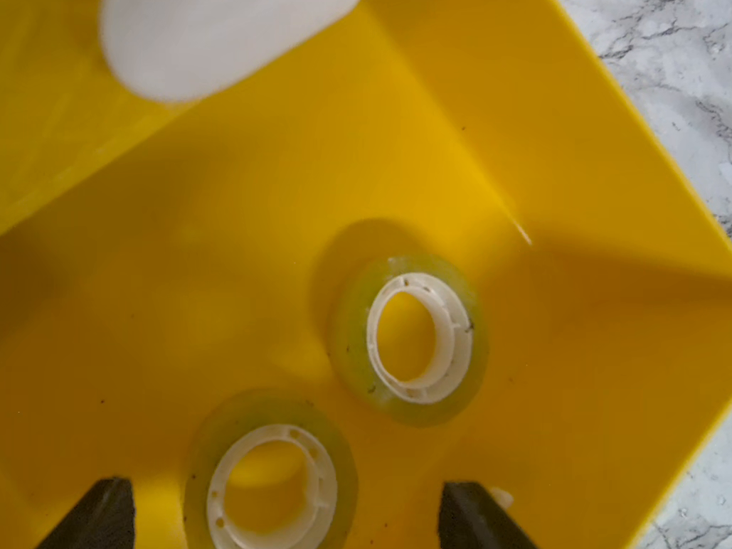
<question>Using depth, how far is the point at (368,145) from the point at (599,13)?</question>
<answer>217 mm</answer>
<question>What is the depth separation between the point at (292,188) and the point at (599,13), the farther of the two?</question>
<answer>131 mm</answer>
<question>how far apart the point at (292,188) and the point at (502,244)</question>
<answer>102 mm</answer>
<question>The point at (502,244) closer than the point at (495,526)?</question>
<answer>no</answer>
